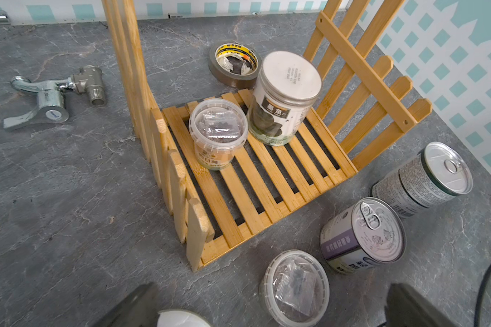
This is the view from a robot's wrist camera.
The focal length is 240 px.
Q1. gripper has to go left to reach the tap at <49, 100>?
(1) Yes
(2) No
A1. (1)

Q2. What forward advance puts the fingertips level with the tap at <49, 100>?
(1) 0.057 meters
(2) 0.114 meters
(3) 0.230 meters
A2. (3)

